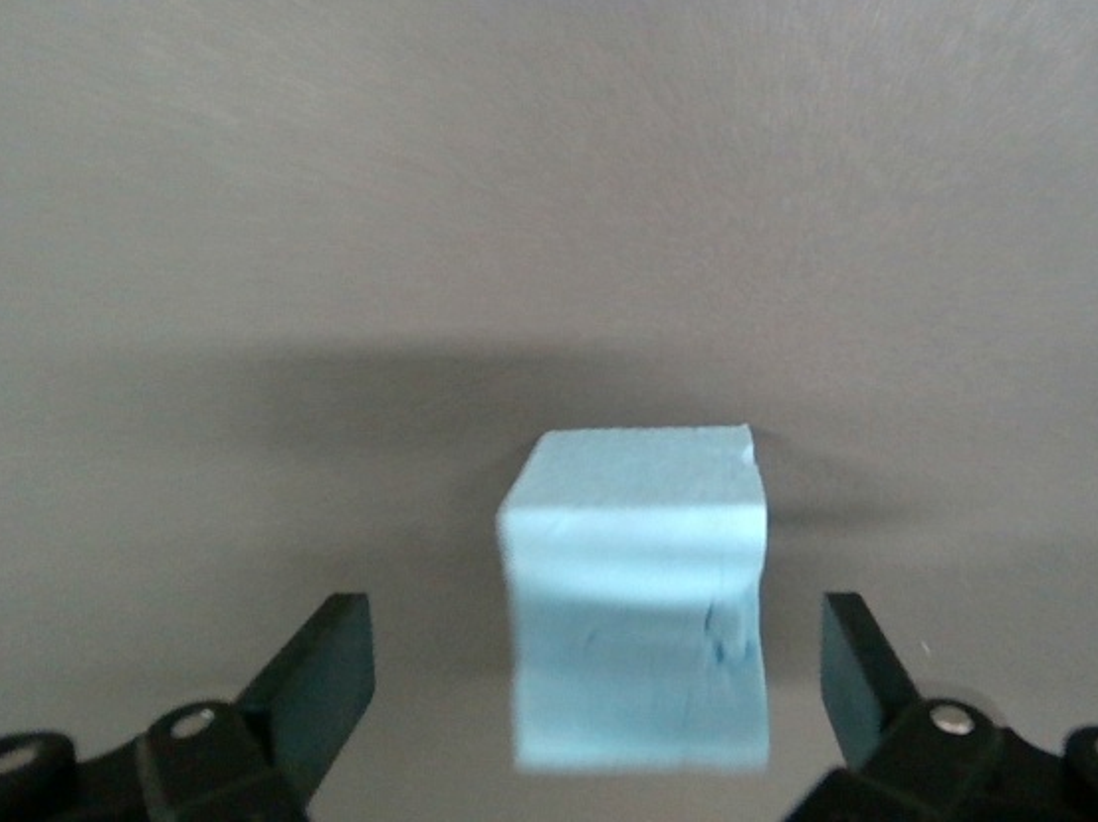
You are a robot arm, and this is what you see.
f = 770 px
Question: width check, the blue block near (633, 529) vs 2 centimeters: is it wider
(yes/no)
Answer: yes

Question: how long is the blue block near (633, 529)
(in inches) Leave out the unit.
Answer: 3.2

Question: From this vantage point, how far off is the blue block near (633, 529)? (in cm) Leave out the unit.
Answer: 15.7

